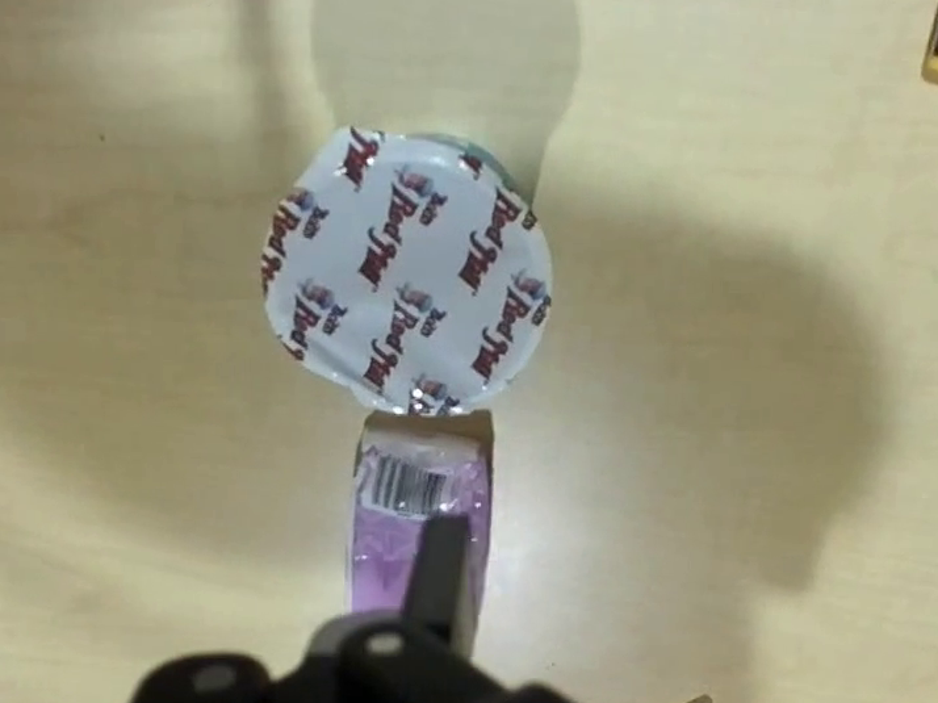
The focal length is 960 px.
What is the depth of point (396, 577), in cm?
45.2
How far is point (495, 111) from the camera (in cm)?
37.5
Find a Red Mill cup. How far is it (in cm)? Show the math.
Position in the image: (402, 255)
Endpoints: (287, 195), (535, 346)
Apparent size = √((535 − 287)² + (346 − 195)²) = 290 px
True size ≈ 9.4 cm
Distance = focal length × true size / apparent size = 960 × 9.4 / 290 = 31.1 cm
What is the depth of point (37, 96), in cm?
37.3
